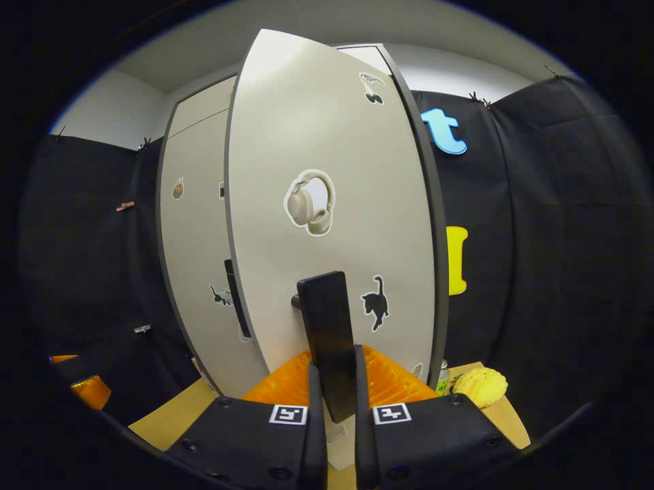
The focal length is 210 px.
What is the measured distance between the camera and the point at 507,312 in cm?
51.1

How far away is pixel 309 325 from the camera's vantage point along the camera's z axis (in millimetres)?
98

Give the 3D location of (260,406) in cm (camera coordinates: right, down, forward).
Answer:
(-3.0, 7.6, 5.5)

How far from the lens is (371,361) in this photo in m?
0.105

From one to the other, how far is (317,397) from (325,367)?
0.094 ft

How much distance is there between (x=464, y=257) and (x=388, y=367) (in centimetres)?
61.6

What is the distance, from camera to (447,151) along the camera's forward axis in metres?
0.525

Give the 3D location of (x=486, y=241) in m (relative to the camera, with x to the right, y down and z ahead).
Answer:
(0.530, -0.029, 0.532)

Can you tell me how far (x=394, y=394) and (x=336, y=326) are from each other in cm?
5.5

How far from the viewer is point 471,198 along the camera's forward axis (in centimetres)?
53.2

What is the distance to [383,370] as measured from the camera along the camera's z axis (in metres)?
0.091

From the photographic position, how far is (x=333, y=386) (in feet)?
0.317

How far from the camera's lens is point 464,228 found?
0.544 meters

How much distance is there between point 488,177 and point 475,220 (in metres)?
0.208

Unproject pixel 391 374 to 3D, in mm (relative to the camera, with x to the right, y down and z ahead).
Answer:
(34, 79, 86)

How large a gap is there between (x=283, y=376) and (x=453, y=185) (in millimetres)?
693

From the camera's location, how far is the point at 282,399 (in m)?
0.068

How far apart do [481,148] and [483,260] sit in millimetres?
488
